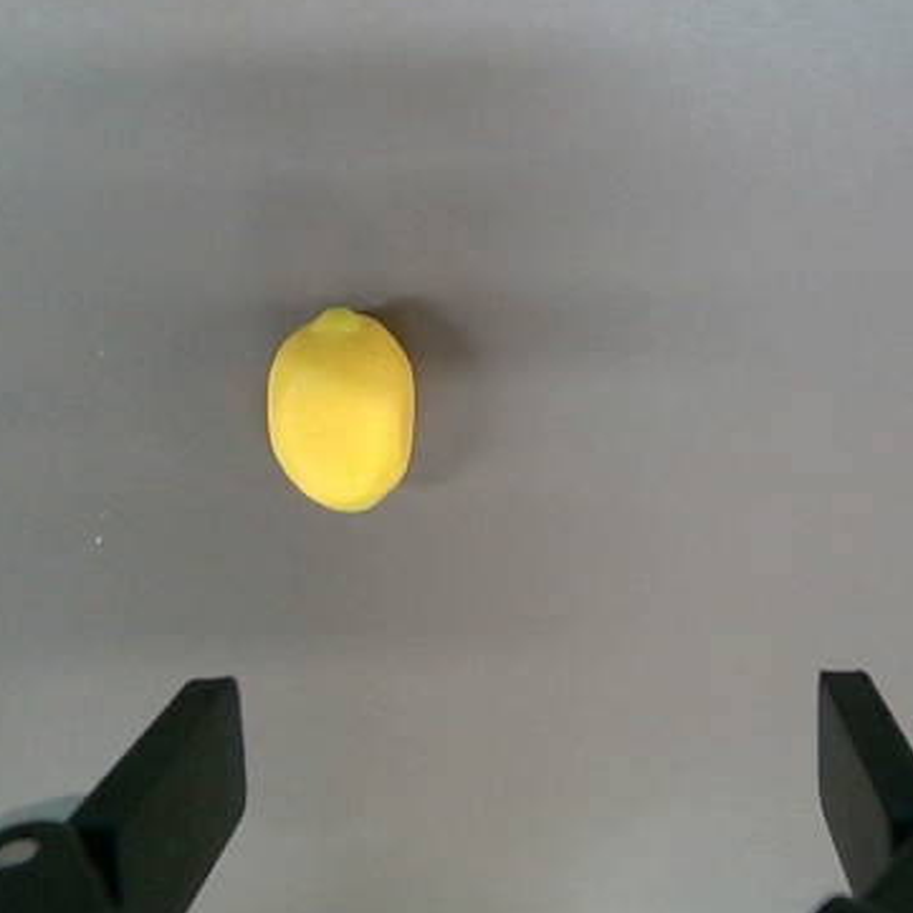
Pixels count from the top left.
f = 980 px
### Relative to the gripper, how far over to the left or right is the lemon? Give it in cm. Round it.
Around 9 centimetres left.

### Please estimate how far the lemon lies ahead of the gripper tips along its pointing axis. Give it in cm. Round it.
Around 24 centimetres forward.

